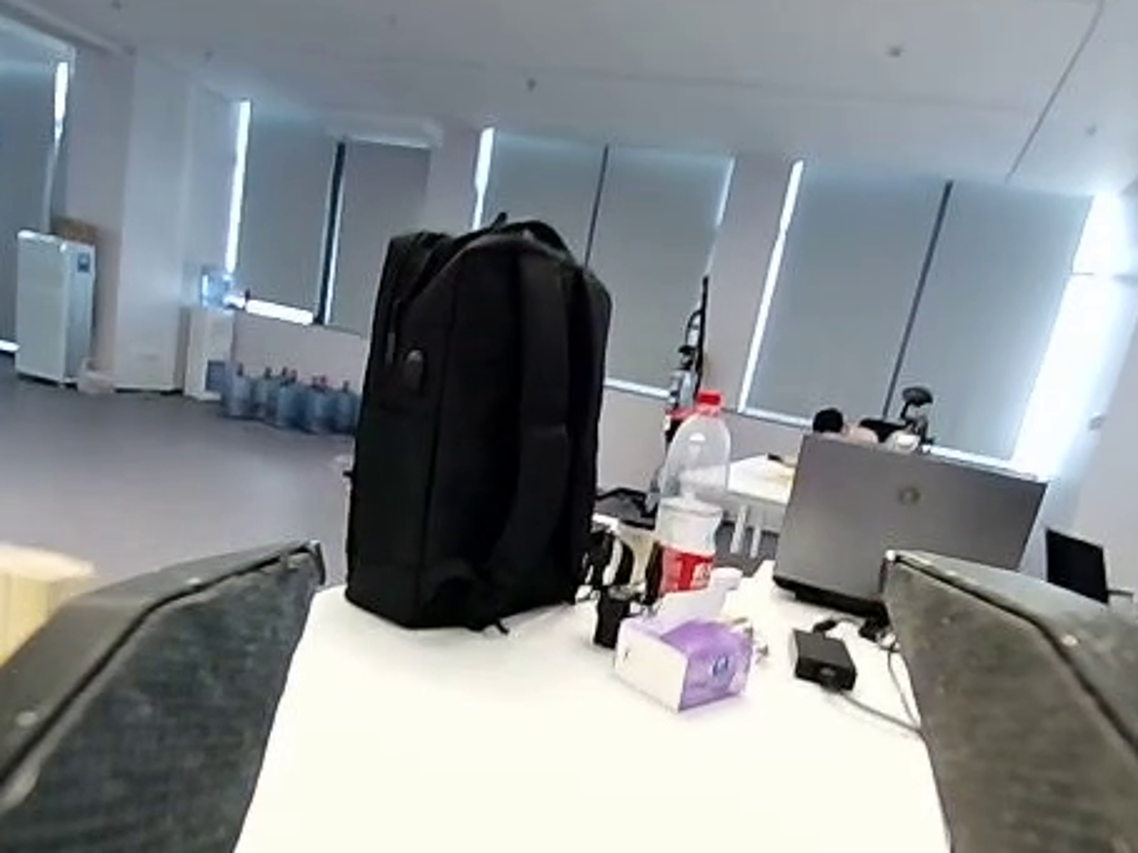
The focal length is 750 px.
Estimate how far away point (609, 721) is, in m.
0.717
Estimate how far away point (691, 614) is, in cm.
79.8
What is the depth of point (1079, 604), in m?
0.071
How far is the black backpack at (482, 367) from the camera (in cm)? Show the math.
Real span ≈ 42.0 cm
Edge pixels: (461, 623), (494, 227)
Span in the image = sqrt((494 - 461)^2 + (623 - 227)^2) = 397 px
Depth = focal length * real span / span in the image = 750 * 42.0 / 397 = 79.3 cm
